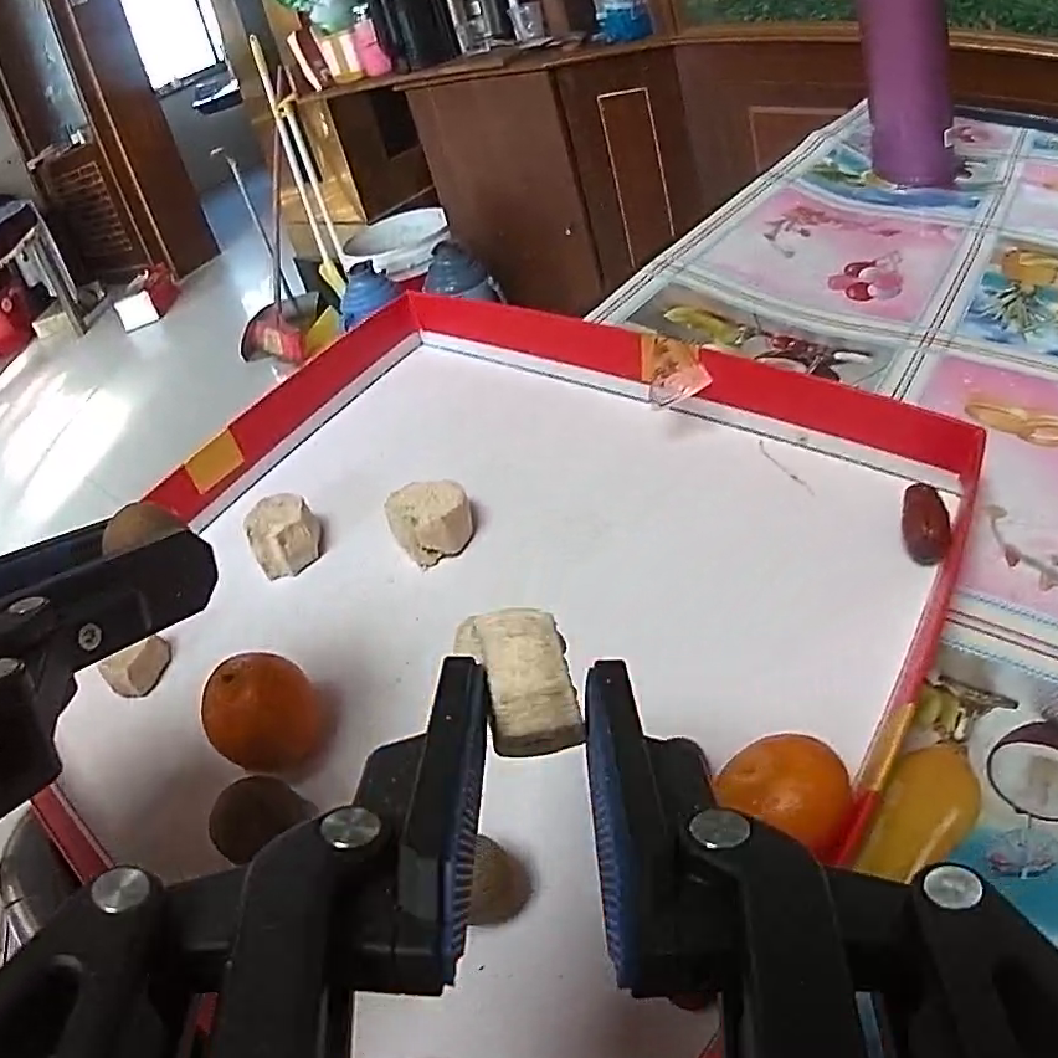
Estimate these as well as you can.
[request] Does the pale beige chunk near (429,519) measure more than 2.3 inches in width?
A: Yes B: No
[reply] B
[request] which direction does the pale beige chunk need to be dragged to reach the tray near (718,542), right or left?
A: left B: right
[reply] B
